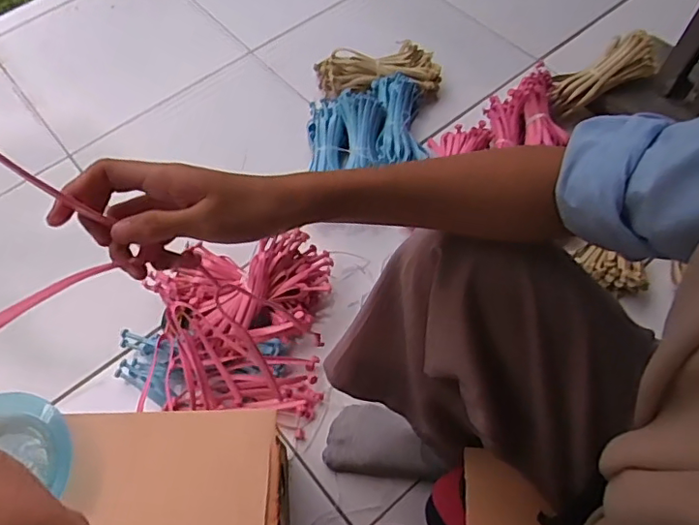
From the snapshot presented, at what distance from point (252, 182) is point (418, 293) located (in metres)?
0.17

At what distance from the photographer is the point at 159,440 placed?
49.0cm

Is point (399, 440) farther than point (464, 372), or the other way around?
point (399, 440)

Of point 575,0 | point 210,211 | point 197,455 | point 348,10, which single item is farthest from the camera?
point 575,0

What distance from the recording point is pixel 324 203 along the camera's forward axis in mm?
342

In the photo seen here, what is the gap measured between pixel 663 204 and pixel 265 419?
35.3 cm

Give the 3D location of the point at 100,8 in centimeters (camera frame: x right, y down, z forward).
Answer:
(-52.1, -53.1, 115.1)

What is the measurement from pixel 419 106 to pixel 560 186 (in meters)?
0.64

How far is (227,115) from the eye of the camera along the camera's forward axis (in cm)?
115.4

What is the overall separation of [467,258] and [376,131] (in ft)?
1.81

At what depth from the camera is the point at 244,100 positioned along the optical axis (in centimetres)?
112.2

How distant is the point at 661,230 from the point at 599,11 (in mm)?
1121

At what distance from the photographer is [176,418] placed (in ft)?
1.63

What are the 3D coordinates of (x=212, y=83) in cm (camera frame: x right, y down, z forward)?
(-26.9, -35.0, 108.0)

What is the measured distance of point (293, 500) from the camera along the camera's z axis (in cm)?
67.8

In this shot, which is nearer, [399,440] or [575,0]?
[399,440]

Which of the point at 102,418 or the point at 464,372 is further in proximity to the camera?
the point at 102,418

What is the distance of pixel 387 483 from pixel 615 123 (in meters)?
0.51

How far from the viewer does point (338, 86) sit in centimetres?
96.7

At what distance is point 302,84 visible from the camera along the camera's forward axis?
42.37 inches

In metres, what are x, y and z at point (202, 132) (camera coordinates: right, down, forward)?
(-0.315, -0.280, 1.184)

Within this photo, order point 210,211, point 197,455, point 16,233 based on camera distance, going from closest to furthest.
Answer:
point 210,211 → point 197,455 → point 16,233

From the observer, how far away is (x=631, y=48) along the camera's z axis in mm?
873
